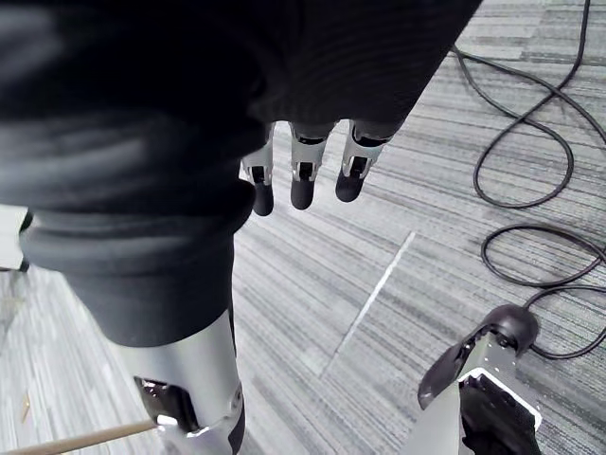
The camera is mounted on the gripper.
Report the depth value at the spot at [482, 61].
Approximately 0.523 meters.
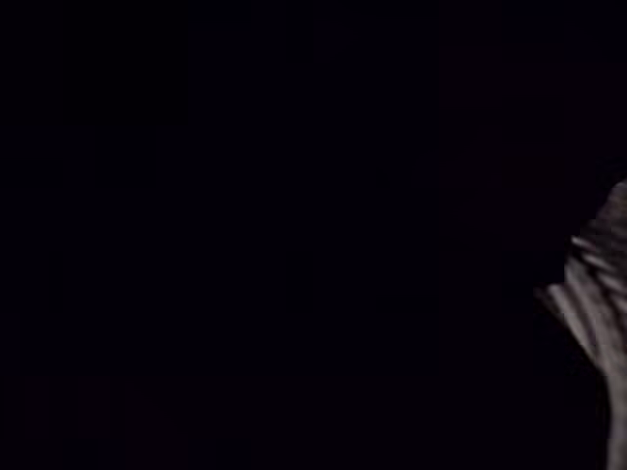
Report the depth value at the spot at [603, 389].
Approximately 0.064 meters.
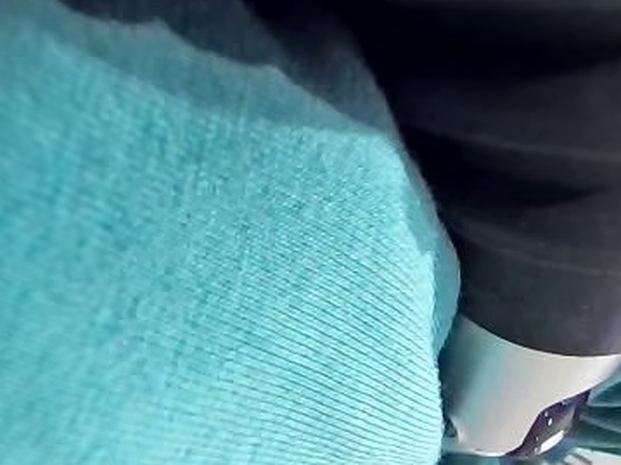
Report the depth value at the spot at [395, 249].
Approximately 0.063 meters.
